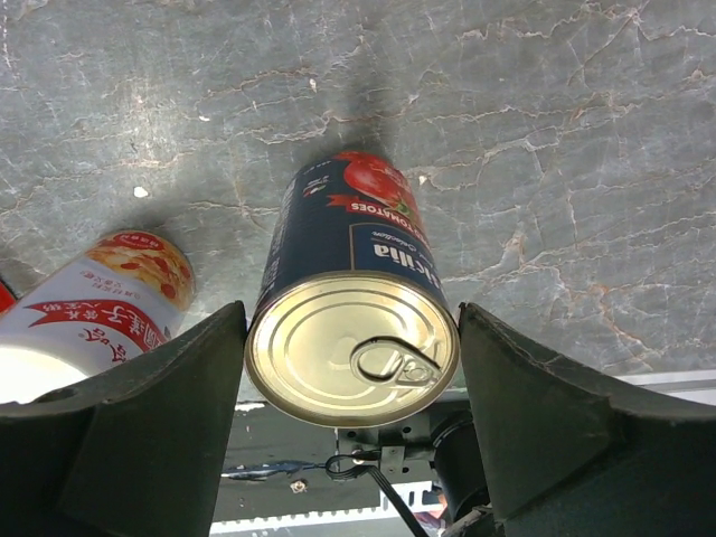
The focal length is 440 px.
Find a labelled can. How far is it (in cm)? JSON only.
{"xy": [354, 346], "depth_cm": 14.0}
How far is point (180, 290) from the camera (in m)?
0.23
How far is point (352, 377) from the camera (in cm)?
14.6
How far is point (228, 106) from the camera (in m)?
0.23
